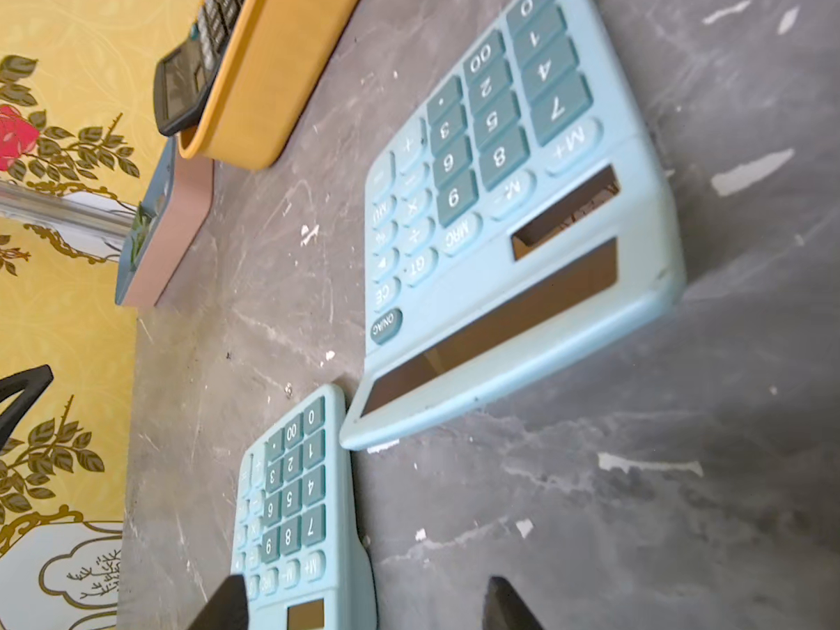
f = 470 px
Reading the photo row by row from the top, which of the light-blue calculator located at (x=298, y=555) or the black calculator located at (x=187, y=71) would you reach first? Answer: The black calculator
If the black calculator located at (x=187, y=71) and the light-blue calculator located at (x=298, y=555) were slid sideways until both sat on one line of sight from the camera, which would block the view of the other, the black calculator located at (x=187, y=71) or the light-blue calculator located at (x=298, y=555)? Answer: The light-blue calculator
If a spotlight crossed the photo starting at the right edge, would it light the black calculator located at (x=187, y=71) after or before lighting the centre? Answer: After
